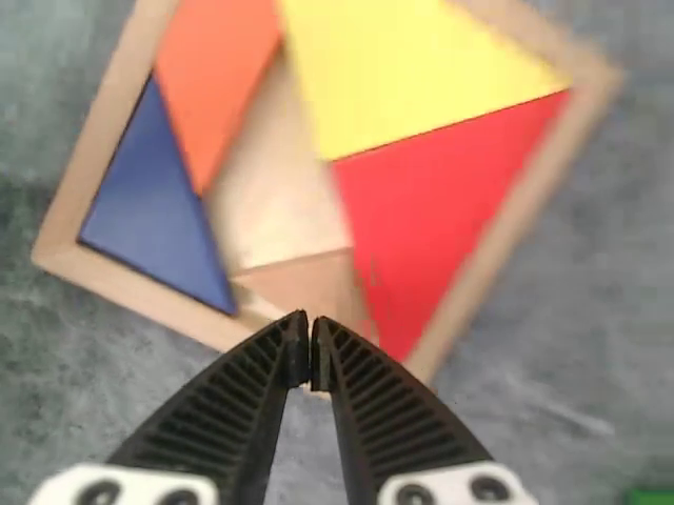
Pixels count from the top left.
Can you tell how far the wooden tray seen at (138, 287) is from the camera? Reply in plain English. About 13.8 cm from the camera.
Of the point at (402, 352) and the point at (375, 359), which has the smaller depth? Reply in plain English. The point at (375, 359) is in front.
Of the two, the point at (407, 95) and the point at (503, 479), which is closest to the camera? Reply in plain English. It looks like the point at (503, 479) is nearer.
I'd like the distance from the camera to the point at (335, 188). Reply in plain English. It's about 13.5 cm away.
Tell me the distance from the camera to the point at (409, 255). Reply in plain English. It's about 14.1 cm away.
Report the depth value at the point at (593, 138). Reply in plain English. About 14.6 cm.
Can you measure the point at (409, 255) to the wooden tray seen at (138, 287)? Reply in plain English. Just about 8.0 cm.
